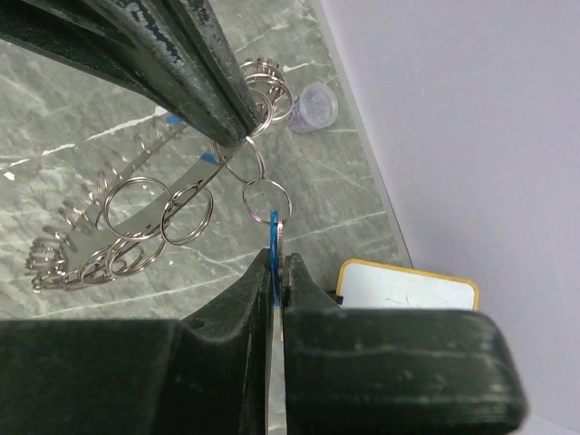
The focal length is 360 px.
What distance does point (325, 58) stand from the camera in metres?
0.553

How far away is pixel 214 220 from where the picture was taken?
452 millimetres

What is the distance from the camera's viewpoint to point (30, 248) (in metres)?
0.345

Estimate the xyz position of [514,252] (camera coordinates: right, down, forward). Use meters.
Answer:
(0.317, 0.055, 0.515)

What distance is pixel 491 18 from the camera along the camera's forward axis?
402 mm

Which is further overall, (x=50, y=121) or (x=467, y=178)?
(x=467, y=178)

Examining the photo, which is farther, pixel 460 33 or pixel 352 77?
pixel 352 77

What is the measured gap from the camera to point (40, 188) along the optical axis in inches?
13.79

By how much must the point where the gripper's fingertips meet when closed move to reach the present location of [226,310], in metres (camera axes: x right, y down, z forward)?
(-0.013, 0.006, -0.066)

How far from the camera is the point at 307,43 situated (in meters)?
0.533

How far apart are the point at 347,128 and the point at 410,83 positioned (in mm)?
116

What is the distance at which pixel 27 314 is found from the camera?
1.131ft

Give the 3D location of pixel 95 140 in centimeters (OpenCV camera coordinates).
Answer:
(-21.5, -7.9, 37.8)

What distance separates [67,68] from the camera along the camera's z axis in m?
0.363

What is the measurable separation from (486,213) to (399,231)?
16.2 cm

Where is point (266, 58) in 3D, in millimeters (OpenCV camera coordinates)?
(-42, -218, 494)

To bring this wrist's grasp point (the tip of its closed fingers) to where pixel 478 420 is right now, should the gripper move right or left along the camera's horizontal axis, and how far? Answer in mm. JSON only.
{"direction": "right", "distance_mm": 18}

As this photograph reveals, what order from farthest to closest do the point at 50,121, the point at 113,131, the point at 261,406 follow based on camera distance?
the point at 113,131 → the point at 50,121 → the point at 261,406

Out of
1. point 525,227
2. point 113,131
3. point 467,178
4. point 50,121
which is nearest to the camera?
point 50,121

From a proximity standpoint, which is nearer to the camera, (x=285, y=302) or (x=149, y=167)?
(x=285, y=302)

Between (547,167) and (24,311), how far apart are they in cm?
59.7

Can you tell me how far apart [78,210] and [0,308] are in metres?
0.112

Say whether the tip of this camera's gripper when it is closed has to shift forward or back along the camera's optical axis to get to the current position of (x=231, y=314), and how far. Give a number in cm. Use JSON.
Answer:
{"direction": "back", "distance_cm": 6.9}

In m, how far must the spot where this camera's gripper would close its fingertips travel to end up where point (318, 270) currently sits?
0.403

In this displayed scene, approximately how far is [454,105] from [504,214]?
16.9 cm

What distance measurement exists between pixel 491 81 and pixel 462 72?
0.038 meters

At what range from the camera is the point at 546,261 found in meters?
0.482
